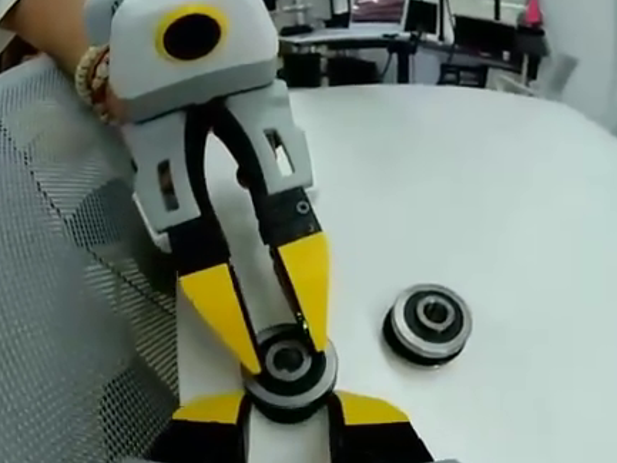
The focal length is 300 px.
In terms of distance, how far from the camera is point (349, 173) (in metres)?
0.28

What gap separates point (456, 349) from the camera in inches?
4.71

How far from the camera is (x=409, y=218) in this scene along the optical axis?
0.22 m

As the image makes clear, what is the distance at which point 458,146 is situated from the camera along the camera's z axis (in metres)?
0.33

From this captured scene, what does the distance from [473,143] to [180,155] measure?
356 millimetres

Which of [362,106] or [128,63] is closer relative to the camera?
[128,63]

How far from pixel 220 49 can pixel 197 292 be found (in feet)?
0.33

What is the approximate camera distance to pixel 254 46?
11.0 centimetres

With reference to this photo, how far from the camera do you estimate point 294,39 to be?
0.57 m

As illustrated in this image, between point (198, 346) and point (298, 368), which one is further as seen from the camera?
point (198, 346)

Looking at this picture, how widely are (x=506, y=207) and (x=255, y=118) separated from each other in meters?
0.23

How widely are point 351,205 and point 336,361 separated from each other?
0.459ft

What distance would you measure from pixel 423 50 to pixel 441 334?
2.09 meters

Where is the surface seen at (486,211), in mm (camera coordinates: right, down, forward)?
(153, -18, 226)

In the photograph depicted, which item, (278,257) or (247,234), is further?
(247,234)

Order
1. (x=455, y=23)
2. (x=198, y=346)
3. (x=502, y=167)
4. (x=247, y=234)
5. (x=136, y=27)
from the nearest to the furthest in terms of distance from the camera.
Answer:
(x=136, y=27), (x=198, y=346), (x=247, y=234), (x=502, y=167), (x=455, y=23)

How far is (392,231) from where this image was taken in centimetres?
21.0

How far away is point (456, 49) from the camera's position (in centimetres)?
174.2

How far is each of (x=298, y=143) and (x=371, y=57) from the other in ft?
8.74

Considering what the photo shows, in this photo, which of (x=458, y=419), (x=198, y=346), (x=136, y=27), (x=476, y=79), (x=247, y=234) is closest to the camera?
(x=136, y=27)

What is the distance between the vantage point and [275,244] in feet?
0.39

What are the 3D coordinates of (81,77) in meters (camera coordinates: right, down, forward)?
(-0.163, -0.116, 0.153)

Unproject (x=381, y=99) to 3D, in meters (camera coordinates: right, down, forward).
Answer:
(0.129, -0.232, 0.482)
